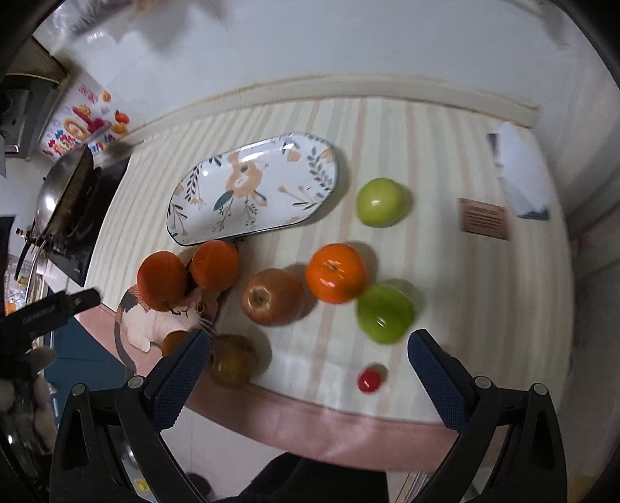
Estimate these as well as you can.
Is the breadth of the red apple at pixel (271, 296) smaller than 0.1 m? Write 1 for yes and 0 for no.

1

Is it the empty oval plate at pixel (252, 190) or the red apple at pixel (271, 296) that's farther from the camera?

the empty oval plate

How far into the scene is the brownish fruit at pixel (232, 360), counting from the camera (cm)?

22 cm

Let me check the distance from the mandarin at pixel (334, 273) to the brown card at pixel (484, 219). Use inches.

8 in

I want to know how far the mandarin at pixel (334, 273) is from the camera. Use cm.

23 cm

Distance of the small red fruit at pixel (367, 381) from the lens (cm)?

21 cm

